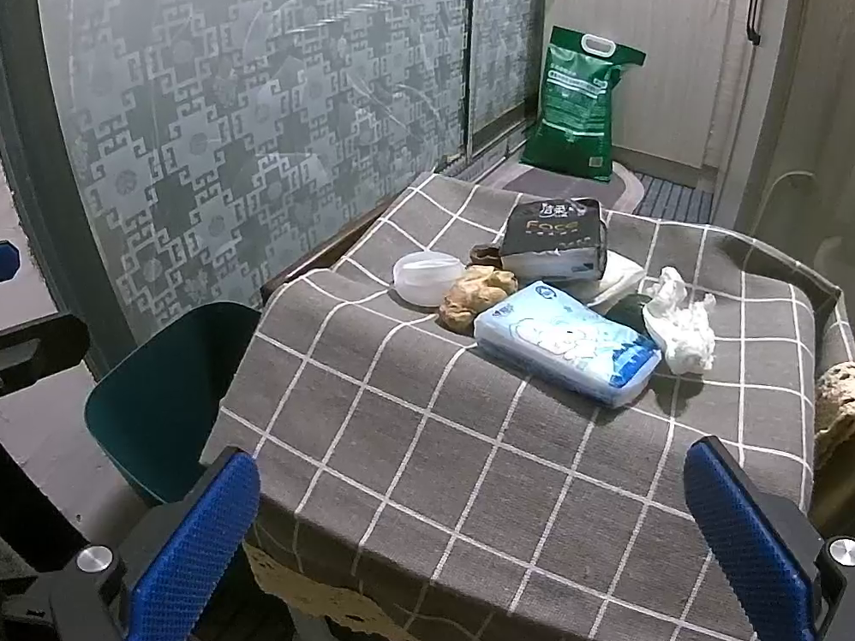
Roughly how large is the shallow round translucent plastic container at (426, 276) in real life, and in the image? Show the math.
True span ≈ 3.4 cm
Opposite edges: (404, 301), (440, 253)
Apparent span = √((440 − 404)² + (301 − 253)²) = 60 px
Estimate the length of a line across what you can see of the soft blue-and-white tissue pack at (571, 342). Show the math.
True span ≈ 7.7 cm
Opposite edges: (493, 306), (651, 379)
Apparent span = √((651 − 493)² + (379 − 306)²) = 174 px
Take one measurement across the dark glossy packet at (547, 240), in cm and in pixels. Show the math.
True span ≈ 5.8 cm
Opposite edges: (500, 243), (606, 237)
Apparent span = √((606 − 500)² + (243 − 237)²) = 106 px
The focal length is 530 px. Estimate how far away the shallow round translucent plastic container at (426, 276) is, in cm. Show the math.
Depth = focal length × true span / apparent span = 530 × 3.4 / 60 = 30.0 cm
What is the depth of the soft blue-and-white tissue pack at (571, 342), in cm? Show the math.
Depth = focal length × true span / apparent span = 530 × 7.7 / 174 = 23.5 cm
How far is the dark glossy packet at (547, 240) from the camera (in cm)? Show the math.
Depth = focal length × true span / apparent span = 530 × 5.8 / 106 = 29.0 cm
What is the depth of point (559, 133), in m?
1.422
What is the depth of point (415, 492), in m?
0.202
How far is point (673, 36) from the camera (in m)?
1.250
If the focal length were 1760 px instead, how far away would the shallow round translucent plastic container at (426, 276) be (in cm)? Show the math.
Depth = focal length × true span / apparent span = 1760 × 3.4 / 60 = 99.7 cm
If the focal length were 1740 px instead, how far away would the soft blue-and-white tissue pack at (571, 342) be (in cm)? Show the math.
Depth = focal length × true span / apparent span = 1740 × 7.7 / 174 = 77.0 cm
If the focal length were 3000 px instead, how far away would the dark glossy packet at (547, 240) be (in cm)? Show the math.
Depth = focal length × true span / apparent span = 3000 × 5.8 / 106 = 164.2 cm
